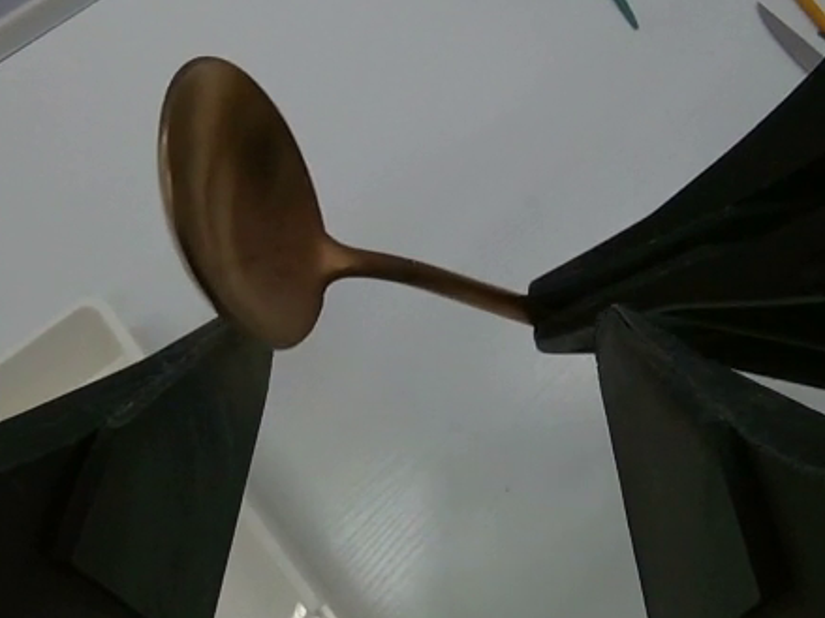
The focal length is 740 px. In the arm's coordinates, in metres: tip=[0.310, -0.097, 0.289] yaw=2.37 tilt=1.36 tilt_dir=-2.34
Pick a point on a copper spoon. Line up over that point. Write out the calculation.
Copper spoon: at (237, 201)
Where the gripper would land: (468, 493)
Offset right in the image ~ -0.029 m
Offset up in the image ~ 0.005 m
Image right, in the arm's axes = (cos(yaw), sin(yaw)) = (cos(2.37), sin(2.37)) = (-0.717, 0.697)
Image up, in the arm's axes = (-sin(yaw), cos(yaw)) = (-0.697, -0.717)
Move = offset right * image right + offset up * image up = -0.029 * (-0.717, 0.697) + 0.005 * (-0.697, -0.717) = (0.017, -0.024) m
Goal = tip + move = (0.310, -0.097) + (0.017, -0.024) = (0.327, -0.121) m
Distance to move = sqrt(0.017**2 + (-0.024)**2) = 0.029 m
Lined up before the move (within 0.02 m)? 0.029 >= 0.02, so no
